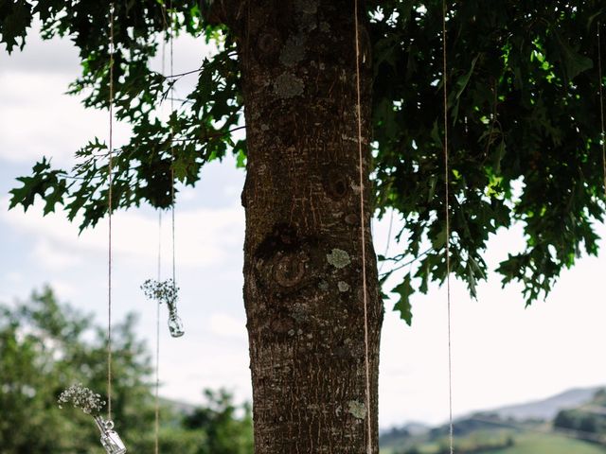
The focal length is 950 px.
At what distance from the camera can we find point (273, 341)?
3.28 metres

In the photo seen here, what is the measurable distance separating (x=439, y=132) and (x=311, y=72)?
121cm

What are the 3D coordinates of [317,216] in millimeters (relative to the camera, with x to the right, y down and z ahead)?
(52, -39, 3355)

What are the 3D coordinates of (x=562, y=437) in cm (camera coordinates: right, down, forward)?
(1399, 1134, 5091)

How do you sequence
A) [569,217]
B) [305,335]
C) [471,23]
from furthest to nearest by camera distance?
[569,217] > [471,23] > [305,335]

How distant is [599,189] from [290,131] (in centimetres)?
225

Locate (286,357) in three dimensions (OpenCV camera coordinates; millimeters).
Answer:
(-57, 451, 3252)

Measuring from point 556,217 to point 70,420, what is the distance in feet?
93.7

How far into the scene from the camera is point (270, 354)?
3.29 m

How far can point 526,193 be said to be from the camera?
5.14 m

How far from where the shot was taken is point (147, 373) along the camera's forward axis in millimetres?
39438

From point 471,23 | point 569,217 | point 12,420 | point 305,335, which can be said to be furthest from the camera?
point 12,420

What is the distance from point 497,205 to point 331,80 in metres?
1.31

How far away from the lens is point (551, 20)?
3.76m

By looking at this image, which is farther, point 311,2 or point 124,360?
point 124,360

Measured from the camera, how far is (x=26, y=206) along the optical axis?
14.2 feet

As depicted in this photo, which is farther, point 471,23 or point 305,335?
point 471,23

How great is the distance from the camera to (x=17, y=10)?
4.07m

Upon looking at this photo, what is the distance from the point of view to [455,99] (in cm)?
395

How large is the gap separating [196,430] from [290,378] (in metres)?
33.3

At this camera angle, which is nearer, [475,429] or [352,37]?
[352,37]

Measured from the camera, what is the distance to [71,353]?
128ft

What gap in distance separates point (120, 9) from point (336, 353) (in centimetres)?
235
